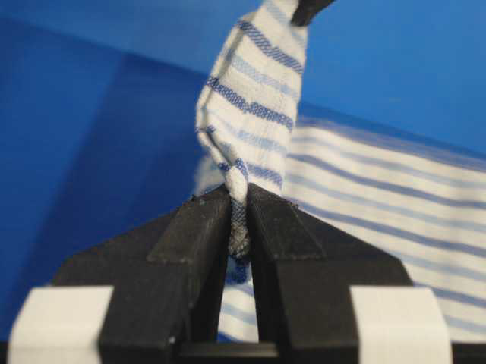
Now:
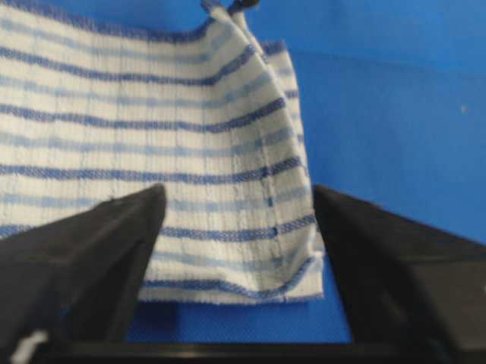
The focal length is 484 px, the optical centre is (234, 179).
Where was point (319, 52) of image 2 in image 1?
out of view
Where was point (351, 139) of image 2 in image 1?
out of view
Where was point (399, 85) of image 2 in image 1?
out of view
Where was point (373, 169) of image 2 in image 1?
out of view
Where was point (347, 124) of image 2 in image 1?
out of view
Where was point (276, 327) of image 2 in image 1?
out of view
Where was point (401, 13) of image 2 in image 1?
out of view
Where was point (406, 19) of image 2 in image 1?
out of view
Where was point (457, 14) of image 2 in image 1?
out of view
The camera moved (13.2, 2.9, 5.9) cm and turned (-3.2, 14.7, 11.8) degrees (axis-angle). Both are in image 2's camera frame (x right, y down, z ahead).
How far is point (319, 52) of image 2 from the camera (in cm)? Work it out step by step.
Match in image 1: out of view, so can't triangulate
Estimated depth ≈ 27.1 cm
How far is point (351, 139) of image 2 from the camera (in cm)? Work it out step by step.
Match in image 1: out of view, so can't triangulate
Estimated depth ≈ 25.2 cm
